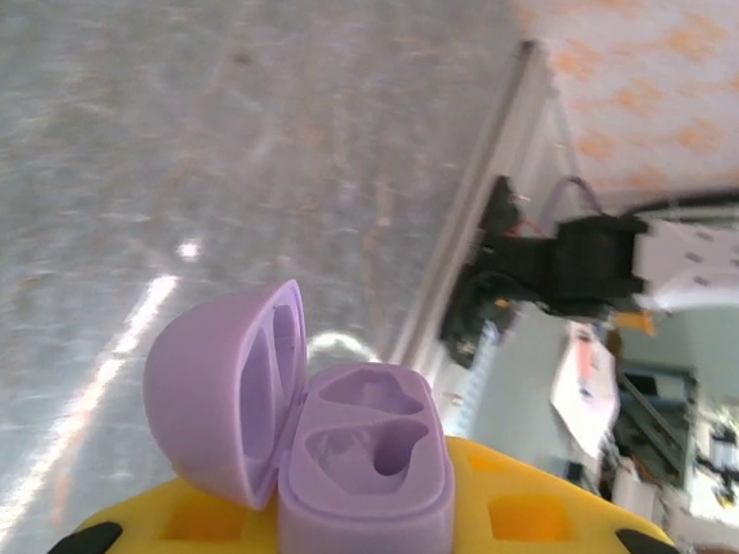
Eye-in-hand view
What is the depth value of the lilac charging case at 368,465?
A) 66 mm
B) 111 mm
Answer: A
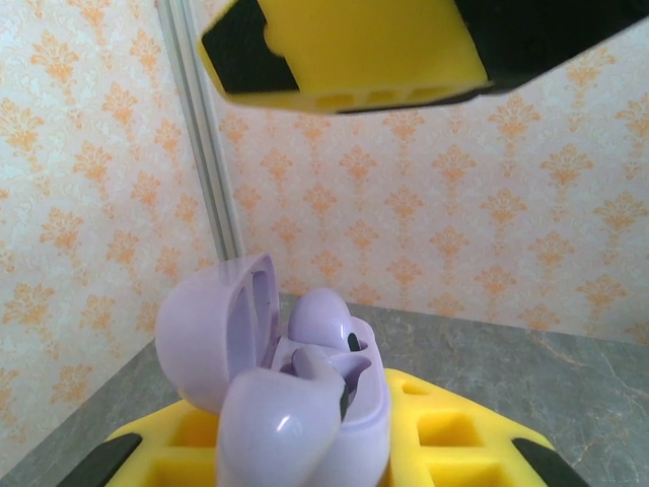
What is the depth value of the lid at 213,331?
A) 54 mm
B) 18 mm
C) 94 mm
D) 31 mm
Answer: A
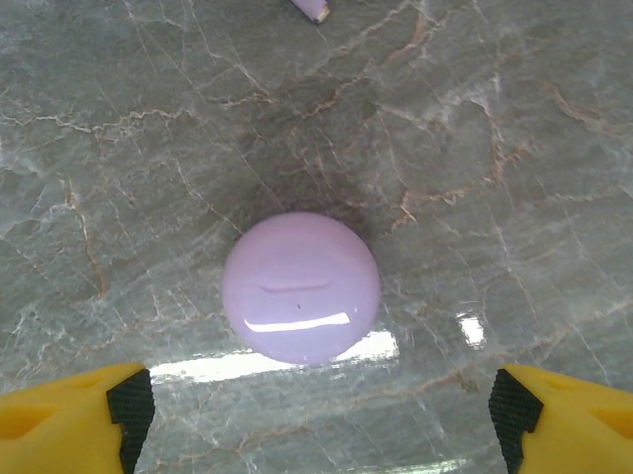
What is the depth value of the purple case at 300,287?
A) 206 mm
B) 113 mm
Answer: B
